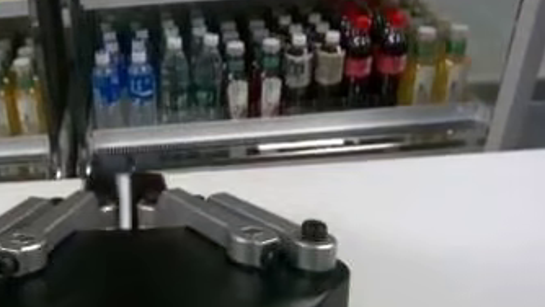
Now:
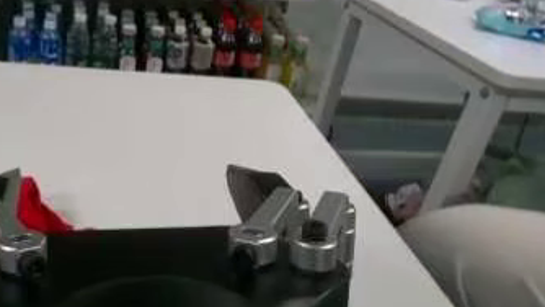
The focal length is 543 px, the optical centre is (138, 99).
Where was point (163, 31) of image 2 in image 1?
[278, 45]
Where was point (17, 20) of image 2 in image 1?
[99, 57]
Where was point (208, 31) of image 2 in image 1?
[334, 36]
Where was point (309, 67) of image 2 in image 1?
[470, 62]
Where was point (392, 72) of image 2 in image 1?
out of view
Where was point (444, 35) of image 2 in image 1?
out of view
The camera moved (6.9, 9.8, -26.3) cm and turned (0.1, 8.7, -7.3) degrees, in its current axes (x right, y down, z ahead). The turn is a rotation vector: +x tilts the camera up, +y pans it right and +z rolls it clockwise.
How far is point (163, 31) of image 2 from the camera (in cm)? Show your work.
Same point in image 1: (278, 45)
Lens distortion: small
Without the rotation = (278, 45) rotated by (-0.1, -8.7, 7.3) degrees = (198, 60)
Disparity in x = 198 − 163 = 35 px
Pixels from centre = 198 − 138 = 60 px
Depth = (focal length × move right − pixels from centre × move ahead) / disparity = (543 × 6.9 − 60 × (-26.3)) / 35 = (3746.7 − (-1578)) / 35 = 5324.7 / 35 = 152.1 cm
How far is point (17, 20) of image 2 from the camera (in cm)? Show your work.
Same point in image 1: (99, 57)
Lens distortion: small
Without the rotation = (99, 57) rotated by (-0.1, -8.7, 7.3) degrees = (21, 47)
Disparity in y = 47 − 20 = 27 px
Pixels from centre = 47 − 99 = -52 px
Depth = (focal length × move down − pixels from centre × move ahead) / disparity = (543 × 9.8 − (-52) × (-26.3)) / 27 = (5321.4 − 1367.6) / 27 = 3953.8 / 27 = 146.4 cm
